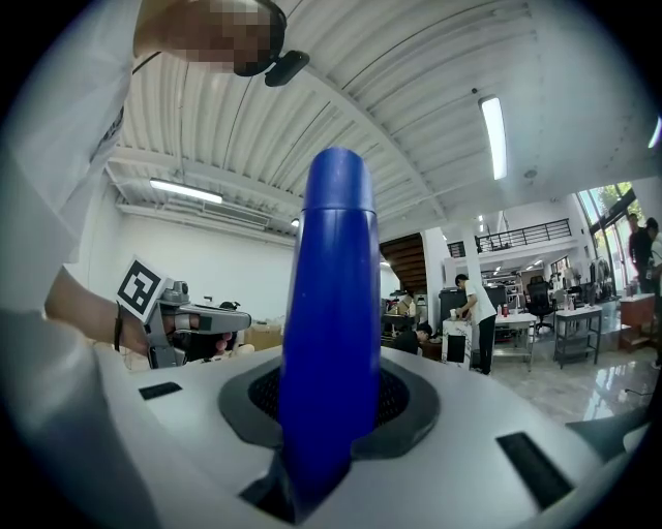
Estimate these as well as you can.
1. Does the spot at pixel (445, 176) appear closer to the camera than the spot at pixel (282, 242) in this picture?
yes
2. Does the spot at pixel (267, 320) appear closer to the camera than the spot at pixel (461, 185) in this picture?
no
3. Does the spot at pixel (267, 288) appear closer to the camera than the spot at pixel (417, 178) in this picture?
no
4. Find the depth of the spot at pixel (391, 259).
4.63 metres
